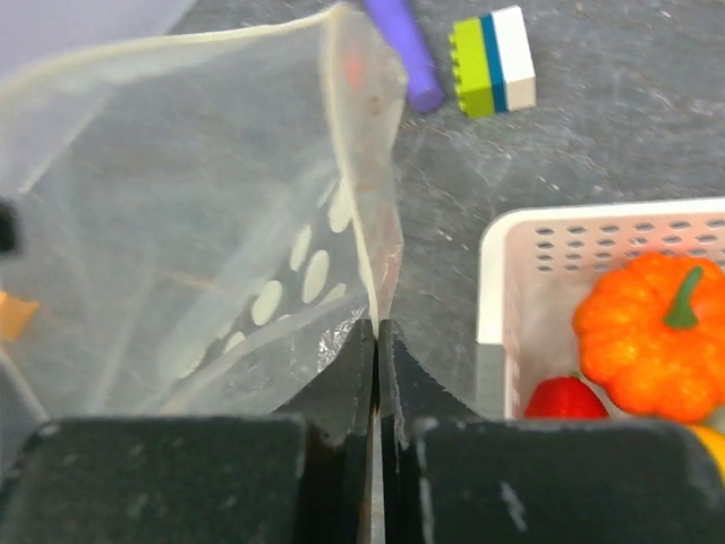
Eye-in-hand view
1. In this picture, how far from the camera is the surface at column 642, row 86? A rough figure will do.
32 cm
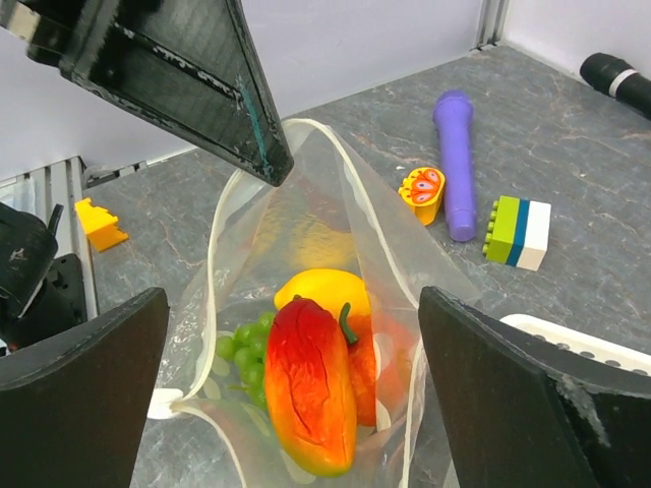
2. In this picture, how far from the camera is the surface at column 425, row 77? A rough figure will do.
69 cm
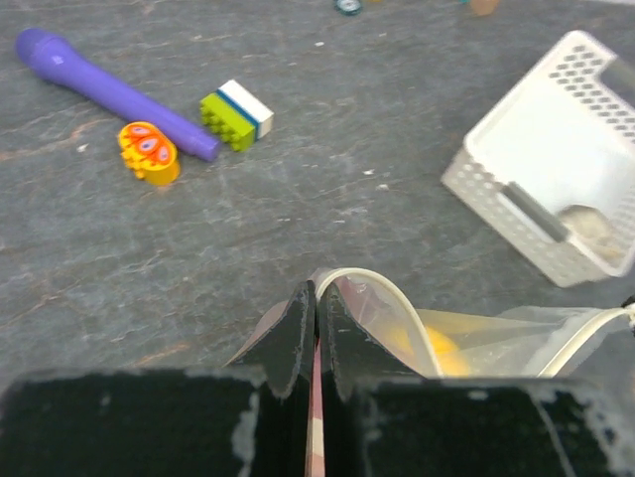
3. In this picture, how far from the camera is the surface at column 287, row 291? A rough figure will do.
43 cm
